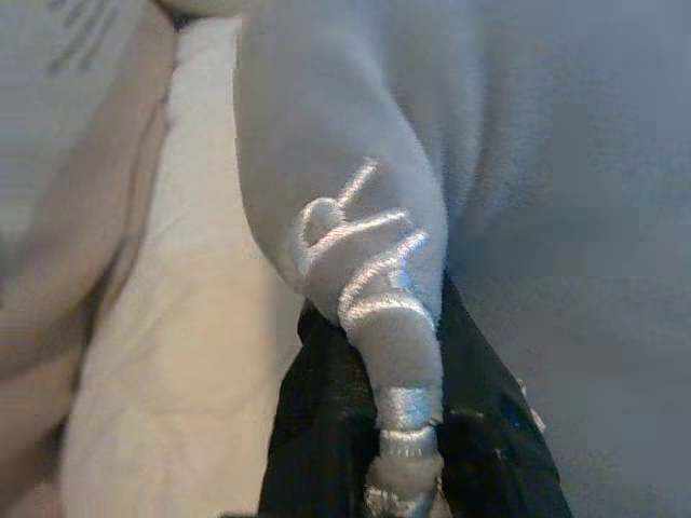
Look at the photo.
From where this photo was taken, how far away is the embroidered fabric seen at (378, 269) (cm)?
6.5

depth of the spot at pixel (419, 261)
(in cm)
6.8

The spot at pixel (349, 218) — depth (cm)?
7.2

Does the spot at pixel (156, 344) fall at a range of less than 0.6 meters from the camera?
yes

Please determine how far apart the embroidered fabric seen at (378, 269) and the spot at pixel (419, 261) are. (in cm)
0.7

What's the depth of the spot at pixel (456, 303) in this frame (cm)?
7.1

